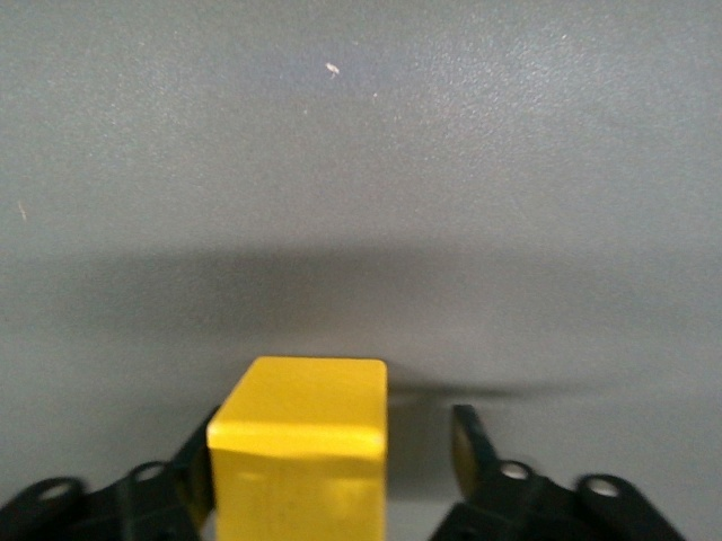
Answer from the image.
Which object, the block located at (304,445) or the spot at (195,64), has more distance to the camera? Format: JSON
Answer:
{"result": "spot at (195,64)"}
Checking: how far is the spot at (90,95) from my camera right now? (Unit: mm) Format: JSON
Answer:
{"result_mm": 152}
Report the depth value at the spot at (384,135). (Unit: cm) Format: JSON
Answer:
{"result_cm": 15}
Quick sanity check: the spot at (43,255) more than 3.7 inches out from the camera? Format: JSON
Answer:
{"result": true}
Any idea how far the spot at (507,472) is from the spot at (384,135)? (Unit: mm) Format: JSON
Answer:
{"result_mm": 110}
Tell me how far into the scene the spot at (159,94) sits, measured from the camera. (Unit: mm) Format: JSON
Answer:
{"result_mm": 151}
